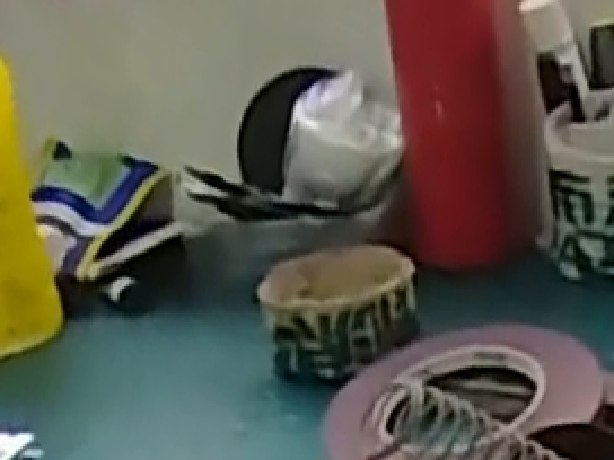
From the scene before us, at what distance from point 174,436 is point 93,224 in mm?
221

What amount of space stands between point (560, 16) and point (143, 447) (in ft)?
1.045

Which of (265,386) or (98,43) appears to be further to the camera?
(98,43)

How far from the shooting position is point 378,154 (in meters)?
0.853

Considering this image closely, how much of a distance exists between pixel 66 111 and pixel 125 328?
227 millimetres

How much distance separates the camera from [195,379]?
0.811m

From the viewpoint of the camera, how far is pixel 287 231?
86.7 cm

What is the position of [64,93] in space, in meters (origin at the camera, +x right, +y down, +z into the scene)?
(-0.167, -0.094, 1.041)

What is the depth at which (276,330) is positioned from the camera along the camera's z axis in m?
0.763

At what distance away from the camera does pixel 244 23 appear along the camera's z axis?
0.894 m

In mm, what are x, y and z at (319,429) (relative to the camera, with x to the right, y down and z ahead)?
(6, 97, 711)

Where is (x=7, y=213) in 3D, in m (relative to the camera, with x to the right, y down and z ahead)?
(-0.168, -0.009, 0.846)

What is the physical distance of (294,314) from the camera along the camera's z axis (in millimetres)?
748

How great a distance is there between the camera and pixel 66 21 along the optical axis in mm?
991

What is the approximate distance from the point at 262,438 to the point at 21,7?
402mm

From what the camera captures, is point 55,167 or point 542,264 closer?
point 542,264

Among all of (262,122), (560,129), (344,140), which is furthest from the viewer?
(262,122)

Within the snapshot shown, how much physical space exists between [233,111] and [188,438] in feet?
0.912

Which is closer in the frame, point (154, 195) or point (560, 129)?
point (560, 129)

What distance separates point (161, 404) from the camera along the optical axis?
2.651 ft

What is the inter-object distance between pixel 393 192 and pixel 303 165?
0.056 m

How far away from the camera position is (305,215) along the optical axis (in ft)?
2.808

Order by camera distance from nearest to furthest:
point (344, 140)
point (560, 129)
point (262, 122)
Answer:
point (560, 129)
point (344, 140)
point (262, 122)
